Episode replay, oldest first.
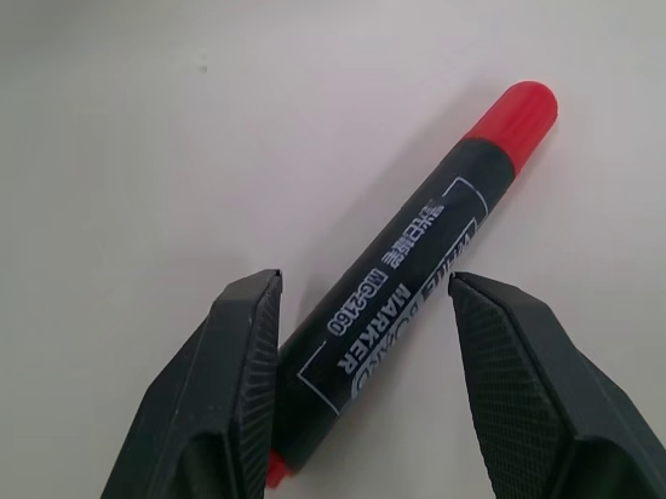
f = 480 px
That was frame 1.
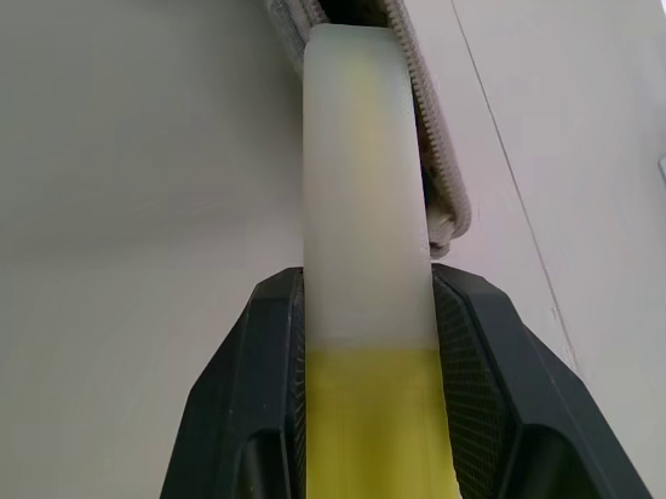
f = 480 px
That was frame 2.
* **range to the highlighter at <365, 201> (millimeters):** 91
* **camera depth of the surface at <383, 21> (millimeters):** 113
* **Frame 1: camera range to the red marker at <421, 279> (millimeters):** 111
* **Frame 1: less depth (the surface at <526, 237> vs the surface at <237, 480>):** surface at <237, 480>
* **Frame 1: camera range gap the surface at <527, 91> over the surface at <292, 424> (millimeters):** 41
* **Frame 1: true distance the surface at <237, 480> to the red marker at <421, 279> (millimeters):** 63
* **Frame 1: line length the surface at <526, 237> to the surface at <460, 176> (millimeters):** 23
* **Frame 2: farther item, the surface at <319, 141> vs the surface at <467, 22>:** surface at <467, 22>
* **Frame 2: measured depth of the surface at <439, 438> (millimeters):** 76
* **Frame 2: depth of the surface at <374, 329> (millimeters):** 81
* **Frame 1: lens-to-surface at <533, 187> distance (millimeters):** 133
